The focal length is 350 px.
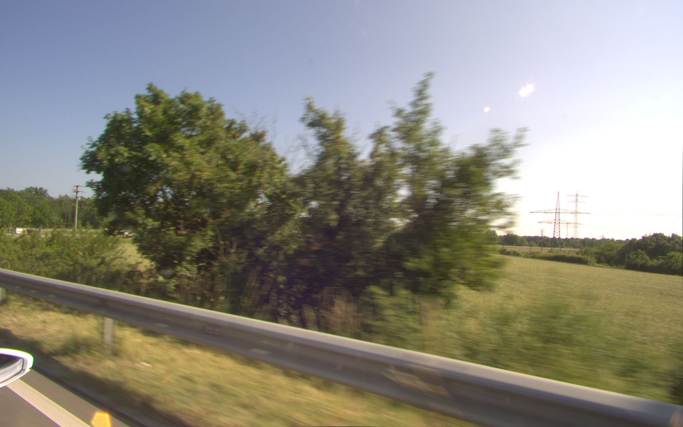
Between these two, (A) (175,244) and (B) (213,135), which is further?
(B) (213,135)

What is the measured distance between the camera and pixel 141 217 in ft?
30.6

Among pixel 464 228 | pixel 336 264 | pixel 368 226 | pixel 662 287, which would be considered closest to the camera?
pixel 464 228

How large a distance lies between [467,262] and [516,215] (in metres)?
1.40

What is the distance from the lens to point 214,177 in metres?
7.68

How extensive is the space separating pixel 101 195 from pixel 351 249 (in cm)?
848

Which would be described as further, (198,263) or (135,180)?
(198,263)

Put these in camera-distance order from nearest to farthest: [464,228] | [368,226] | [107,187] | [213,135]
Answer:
[464,228] → [368,226] → [213,135] → [107,187]

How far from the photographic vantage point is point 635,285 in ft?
139

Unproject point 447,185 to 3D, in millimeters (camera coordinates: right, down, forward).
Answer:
(1965, -610, 6496)

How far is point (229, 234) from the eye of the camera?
8.20 metres

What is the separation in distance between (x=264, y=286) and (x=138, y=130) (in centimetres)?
586

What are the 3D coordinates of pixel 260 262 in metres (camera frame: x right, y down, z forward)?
(-2.11, 1.04, 9.01)

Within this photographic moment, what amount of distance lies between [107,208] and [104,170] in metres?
1.48

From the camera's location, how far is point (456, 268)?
6.67m

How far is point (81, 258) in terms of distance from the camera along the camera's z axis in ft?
48.3

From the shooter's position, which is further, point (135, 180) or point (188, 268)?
point (188, 268)

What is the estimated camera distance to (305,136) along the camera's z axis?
760cm

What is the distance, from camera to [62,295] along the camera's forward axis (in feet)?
15.5

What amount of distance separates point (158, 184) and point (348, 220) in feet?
17.1

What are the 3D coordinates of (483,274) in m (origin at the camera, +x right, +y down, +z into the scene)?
(2.54, 0.94, 6.26)

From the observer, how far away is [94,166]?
29.9 feet

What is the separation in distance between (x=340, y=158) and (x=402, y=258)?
2372mm
